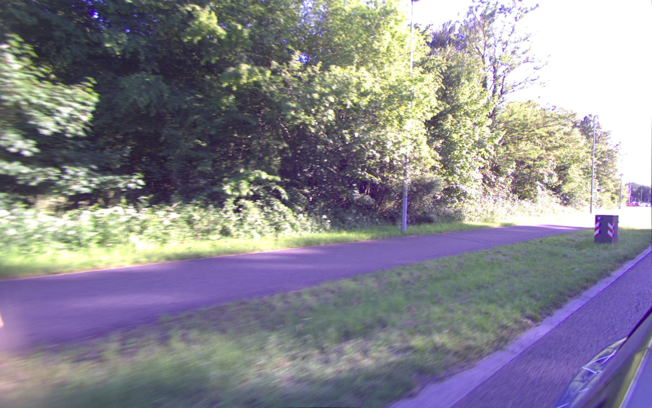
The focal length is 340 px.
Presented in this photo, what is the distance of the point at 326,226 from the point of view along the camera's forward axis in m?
11.3

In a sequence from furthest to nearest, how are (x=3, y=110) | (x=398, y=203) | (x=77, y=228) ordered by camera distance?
(x=398, y=203), (x=3, y=110), (x=77, y=228)

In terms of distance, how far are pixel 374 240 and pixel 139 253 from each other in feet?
21.4

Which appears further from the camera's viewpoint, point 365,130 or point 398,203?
point 398,203

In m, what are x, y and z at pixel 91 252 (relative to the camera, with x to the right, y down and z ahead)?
(-4.55, 0.99, 6.67)

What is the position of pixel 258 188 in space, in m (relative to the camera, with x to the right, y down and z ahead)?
(-2.34, -0.42, 12.45)

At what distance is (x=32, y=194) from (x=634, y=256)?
16.1 meters

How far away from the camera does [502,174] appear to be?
2345 cm

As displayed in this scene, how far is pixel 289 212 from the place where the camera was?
10141mm

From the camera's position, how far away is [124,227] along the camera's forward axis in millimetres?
7781

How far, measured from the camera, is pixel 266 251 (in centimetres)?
809

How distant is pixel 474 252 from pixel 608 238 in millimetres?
6573

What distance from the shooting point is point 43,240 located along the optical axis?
646 centimetres

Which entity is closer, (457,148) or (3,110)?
(3,110)

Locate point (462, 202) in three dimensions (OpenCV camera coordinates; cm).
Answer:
(800, 13, 1923)

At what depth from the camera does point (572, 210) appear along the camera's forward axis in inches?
1273

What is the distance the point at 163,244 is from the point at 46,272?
101 inches

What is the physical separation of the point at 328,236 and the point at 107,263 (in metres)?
5.56

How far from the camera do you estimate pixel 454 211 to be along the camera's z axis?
16977mm

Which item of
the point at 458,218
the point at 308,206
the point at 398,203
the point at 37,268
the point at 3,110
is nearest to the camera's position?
the point at 37,268

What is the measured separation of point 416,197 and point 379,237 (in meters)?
3.98

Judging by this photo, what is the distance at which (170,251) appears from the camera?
23.7 feet

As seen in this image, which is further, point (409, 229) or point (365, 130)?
point (409, 229)
